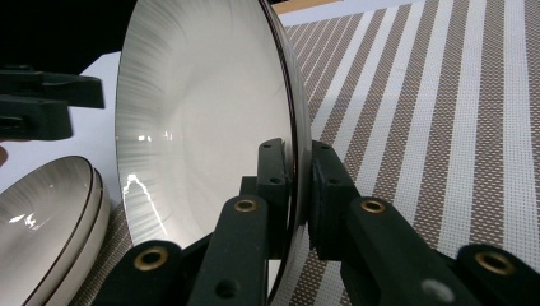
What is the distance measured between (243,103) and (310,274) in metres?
0.091

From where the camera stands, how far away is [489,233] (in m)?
0.121

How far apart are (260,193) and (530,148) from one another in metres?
0.146

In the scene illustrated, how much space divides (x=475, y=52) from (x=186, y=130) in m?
0.205

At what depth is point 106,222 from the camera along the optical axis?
7.96 inches

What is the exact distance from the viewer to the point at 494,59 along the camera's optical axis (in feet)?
0.593

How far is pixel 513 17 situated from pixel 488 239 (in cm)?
17.6

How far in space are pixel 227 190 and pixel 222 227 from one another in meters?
0.103

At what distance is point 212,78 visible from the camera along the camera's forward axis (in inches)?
5.96

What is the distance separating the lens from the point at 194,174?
17.9cm

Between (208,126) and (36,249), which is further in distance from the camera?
(36,249)

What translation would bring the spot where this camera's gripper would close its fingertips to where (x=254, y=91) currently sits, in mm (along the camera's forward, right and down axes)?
(10, -16, -34)

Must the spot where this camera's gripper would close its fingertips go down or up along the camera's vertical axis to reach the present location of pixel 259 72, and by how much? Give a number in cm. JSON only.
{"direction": "up", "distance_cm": 4.0}

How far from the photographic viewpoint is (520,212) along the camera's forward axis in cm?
12.2

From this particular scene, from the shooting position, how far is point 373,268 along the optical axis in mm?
54

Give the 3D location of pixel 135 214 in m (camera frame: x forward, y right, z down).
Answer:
(0.191, -0.093, 0.043)

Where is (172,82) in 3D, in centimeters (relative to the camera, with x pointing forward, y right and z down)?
(17.7, -6.2, -4.5)

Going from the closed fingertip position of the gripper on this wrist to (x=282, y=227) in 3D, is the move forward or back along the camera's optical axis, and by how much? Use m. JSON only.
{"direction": "back", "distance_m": 0.035}

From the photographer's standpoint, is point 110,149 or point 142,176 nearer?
point 142,176

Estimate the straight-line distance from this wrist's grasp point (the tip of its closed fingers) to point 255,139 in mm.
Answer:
30

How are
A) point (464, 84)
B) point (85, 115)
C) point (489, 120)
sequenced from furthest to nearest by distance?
1. point (85, 115)
2. point (464, 84)
3. point (489, 120)

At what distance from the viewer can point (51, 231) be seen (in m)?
0.244

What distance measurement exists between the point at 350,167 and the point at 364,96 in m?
0.066

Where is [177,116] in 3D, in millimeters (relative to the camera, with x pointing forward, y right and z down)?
(184, -61, -24)

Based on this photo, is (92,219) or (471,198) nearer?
(471,198)

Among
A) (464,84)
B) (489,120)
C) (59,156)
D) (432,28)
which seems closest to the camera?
(489,120)

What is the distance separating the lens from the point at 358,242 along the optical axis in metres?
0.062
